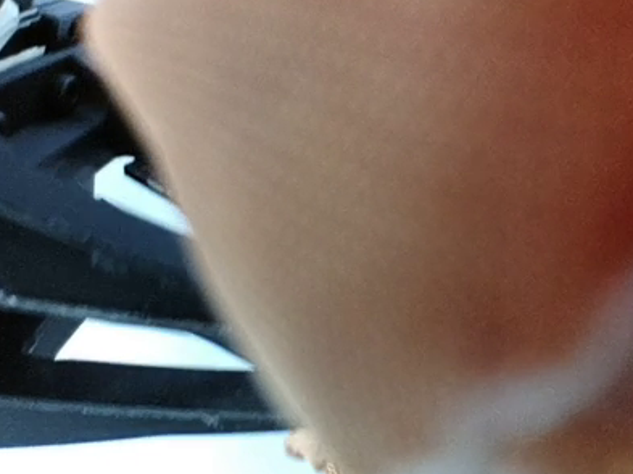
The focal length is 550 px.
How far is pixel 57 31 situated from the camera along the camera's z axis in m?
0.10

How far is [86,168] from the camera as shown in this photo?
0.10 meters

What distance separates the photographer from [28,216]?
0.07 meters

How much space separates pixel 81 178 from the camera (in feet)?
0.32

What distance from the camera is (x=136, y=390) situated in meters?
0.09

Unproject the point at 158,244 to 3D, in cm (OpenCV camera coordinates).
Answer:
(-2.2, 0.1, 7.6)

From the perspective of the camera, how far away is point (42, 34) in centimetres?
10.3

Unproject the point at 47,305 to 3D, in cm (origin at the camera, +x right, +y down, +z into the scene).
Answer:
(-3.9, 1.0, 7.3)

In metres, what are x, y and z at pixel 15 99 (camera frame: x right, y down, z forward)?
(-0.052, -0.023, 0.084)

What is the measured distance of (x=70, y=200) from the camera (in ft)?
0.24

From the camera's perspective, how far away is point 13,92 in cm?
8.4

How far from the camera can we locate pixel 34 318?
10.2cm
